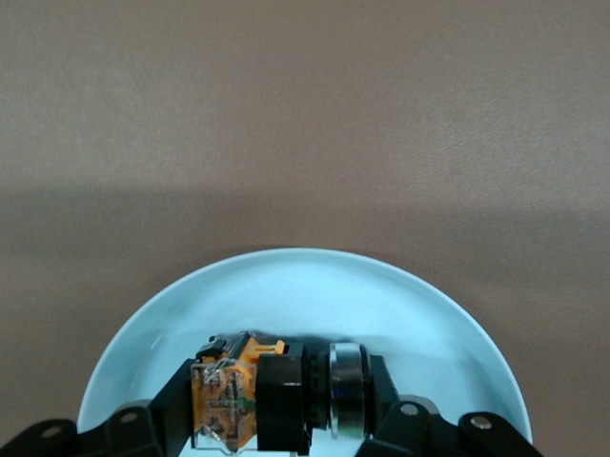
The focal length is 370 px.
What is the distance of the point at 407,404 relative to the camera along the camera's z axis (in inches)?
4.43

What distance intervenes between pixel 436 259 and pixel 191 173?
110mm

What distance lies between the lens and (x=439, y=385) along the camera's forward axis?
0.525 ft

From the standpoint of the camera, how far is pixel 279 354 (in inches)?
5.54

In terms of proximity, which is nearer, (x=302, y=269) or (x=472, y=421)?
(x=472, y=421)

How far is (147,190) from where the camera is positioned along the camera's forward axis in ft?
0.52

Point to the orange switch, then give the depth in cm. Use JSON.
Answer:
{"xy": [276, 395], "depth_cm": 13.0}

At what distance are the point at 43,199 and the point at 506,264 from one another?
0.662ft

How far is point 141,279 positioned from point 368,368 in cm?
10.4

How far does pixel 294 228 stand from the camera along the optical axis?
15.8 cm

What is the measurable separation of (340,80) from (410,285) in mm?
87

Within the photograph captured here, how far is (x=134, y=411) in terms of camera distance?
0.366ft

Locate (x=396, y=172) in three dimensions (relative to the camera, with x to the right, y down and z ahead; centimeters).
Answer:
(3.7, -2.5, 15.3)

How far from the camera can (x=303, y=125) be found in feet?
0.50

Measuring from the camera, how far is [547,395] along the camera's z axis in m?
0.16

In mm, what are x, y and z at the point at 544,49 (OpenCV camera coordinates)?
(95, -73, 146)

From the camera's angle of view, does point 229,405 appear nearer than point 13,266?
Yes

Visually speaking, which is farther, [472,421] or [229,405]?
[229,405]
